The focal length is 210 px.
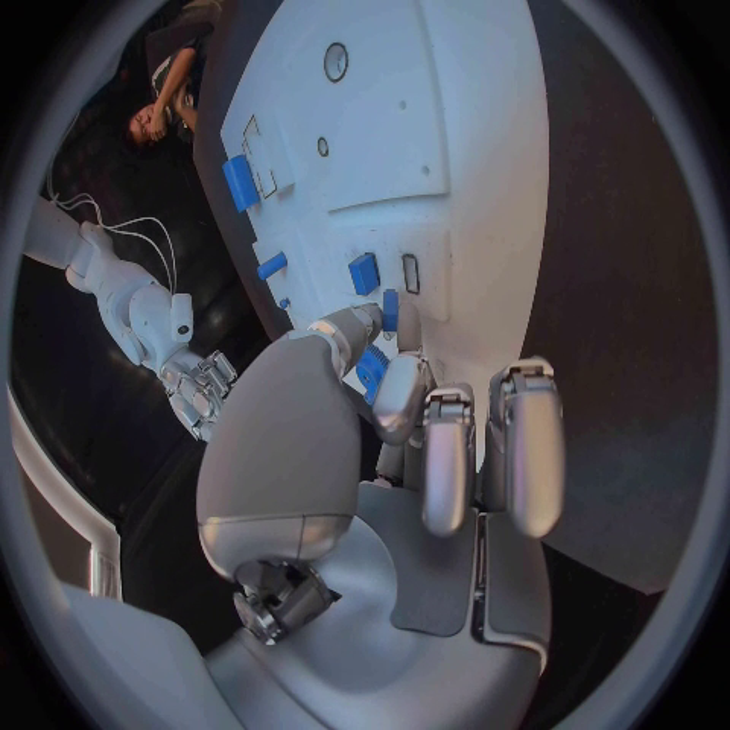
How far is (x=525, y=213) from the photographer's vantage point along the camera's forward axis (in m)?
0.073

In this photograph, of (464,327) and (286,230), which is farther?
(286,230)

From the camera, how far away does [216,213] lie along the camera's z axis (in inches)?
15.14

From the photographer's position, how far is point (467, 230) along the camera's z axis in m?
0.099

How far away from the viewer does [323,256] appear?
0.681ft

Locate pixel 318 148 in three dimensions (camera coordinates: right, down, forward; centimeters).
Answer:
(-3.7, -13.3, 12.1)

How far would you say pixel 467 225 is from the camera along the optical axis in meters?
0.098

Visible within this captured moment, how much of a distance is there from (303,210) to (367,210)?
90 millimetres

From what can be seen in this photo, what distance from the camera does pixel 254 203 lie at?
0.217 meters

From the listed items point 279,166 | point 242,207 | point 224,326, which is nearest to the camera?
point 279,166

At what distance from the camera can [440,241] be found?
0.111 m

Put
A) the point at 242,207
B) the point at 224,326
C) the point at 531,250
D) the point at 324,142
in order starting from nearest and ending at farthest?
the point at 531,250
the point at 324,142
the point at 242,207
the point at 224,326

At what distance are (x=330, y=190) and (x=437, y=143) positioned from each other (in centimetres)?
9.2

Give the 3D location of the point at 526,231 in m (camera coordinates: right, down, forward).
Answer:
(0.080, -0.054, 0.077)

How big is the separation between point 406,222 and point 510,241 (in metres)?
0.065

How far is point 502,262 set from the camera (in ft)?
0.312

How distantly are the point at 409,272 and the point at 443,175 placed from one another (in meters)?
0.060

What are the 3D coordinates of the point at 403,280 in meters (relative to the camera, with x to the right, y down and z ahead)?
(0.027, -0.050, 0.146)

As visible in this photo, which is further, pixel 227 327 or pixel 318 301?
pixel 227 327

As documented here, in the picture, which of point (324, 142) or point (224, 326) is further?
point (224, 326)

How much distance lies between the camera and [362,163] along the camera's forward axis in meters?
0.109

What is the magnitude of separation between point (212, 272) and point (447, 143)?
3.716 feet

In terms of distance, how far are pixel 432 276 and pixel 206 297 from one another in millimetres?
1139
